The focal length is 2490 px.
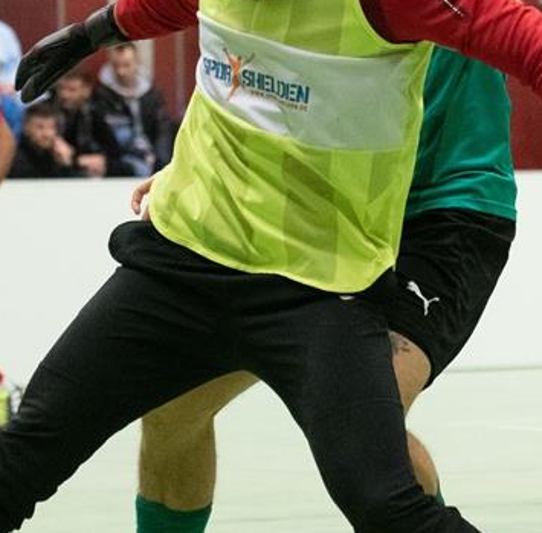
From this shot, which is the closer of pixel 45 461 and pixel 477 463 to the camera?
pixel 45 461

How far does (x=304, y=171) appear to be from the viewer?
5231mm

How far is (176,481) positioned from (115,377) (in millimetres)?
612

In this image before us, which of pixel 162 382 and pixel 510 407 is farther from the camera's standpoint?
pixel 510 407

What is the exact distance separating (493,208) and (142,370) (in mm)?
967

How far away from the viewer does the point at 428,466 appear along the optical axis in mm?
5678

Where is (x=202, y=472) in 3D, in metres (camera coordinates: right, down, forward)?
(-0.16, 0.49, 5.90)

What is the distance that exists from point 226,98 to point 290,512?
449cm

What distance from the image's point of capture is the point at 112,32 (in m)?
5.89

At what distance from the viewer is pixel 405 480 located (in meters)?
5.09

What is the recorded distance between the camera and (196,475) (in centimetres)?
587

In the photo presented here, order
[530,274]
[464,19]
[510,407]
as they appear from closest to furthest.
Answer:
[464,19]
[510,407]
[530,274]

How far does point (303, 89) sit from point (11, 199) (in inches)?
432

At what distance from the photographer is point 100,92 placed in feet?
57.1

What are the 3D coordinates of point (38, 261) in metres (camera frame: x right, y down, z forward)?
(-1.50, -0.03, 16.02)

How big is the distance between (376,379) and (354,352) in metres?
0.07

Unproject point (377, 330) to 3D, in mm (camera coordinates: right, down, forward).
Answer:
(226, 136, 5289)

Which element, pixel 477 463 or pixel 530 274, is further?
pixel 530 274

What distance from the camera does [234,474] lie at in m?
11.0

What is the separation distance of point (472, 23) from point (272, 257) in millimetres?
676

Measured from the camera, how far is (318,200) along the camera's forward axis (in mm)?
5253

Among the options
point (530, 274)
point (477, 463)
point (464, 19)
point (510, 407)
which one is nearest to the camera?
point (464, 19)

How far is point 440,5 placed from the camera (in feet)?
16.4
